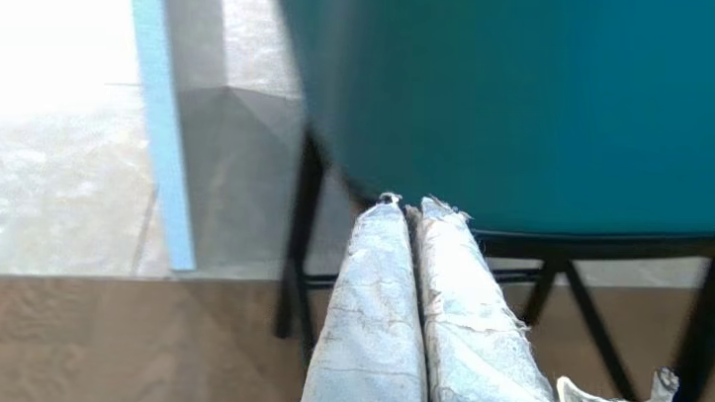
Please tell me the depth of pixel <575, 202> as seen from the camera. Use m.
0.336 m.

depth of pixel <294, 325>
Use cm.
96.9 cm.

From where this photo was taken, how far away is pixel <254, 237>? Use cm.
111.2 cm.

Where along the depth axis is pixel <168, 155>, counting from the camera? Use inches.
34.4 in.

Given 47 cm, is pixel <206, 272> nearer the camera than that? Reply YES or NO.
NO.

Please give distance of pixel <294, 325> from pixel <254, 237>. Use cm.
20.8 cm.

